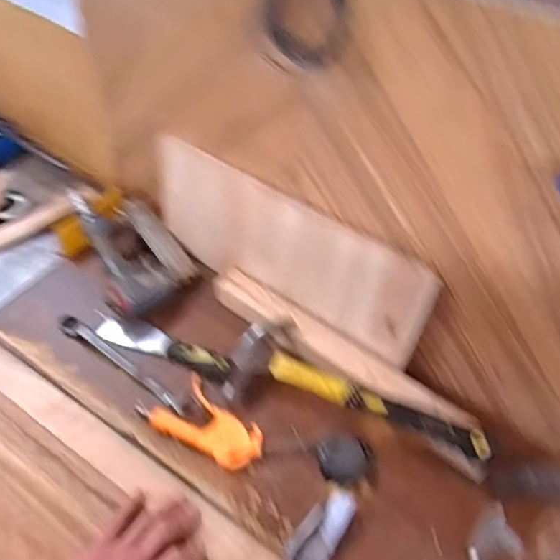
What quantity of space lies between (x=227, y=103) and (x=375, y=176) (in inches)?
8.14

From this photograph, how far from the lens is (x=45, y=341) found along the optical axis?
0.781m

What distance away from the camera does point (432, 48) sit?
47.4cm

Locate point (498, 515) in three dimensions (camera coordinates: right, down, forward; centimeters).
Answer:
(25.2, 27.1, 62.6)

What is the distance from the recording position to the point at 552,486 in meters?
0.651

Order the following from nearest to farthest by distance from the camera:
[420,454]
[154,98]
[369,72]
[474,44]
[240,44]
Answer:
[474,44] < [369,72] < [240,44] < [420,454] < [154,98]

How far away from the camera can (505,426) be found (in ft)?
2.176

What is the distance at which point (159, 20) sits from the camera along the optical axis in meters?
0.668

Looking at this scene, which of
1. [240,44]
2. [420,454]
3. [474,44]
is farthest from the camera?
[420,454]

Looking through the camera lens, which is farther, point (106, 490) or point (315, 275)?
point (315, 275)

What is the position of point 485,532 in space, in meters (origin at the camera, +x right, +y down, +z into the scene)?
(0.234, 0.287, 0.619)

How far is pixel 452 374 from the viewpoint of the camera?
0.691 m

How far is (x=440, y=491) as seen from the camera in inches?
25.48

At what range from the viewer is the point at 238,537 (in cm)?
58.8

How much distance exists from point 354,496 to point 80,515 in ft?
0.999

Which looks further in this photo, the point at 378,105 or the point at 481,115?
the point at 378,105

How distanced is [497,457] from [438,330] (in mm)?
170

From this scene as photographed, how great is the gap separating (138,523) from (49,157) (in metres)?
0.739

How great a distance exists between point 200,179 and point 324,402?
1.133 feet

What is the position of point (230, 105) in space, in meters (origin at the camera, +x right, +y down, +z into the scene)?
(-0.060, -0.212, 0.656)

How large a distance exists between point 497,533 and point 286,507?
24.2 cm

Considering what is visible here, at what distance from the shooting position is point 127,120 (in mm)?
839

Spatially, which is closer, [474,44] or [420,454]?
[474,44]
